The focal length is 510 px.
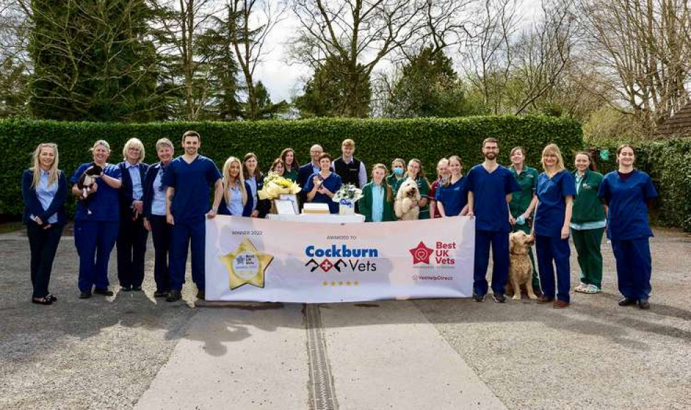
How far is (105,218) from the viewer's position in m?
6.16

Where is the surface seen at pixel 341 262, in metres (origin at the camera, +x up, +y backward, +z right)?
(-0.67, -5.91, -0.05)

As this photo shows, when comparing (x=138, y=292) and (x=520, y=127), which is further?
(x=520, y=127)

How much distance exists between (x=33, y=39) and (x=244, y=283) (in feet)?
49.4

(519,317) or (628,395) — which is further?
(519,317)

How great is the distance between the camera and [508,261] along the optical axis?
6078mm

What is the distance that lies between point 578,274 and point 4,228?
14.4m

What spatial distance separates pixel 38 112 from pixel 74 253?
1089 cm

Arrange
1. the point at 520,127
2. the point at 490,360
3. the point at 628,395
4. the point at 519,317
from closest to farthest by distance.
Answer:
the point at 628,395 < the point at 490,360 < the point at 519,317 < the point at 520,127

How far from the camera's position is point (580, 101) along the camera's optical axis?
24.0 m

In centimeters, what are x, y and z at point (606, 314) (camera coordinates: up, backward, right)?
(-119, -550, 282)

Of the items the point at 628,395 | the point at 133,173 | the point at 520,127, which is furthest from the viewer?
the point at 520,127

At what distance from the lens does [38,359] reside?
414 centimetres

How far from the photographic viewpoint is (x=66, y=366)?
3.97 meters

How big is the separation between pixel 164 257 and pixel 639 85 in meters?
19.4

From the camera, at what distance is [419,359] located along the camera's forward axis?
415 cm

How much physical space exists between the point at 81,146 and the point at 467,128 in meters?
10.7

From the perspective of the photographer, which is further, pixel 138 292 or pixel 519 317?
pixel 138 292

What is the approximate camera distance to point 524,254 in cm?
610

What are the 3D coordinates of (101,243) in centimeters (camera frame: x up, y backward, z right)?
(-47, -622, -298)

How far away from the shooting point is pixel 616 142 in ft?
54.0

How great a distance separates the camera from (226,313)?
5551 mm

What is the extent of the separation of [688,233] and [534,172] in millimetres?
8112
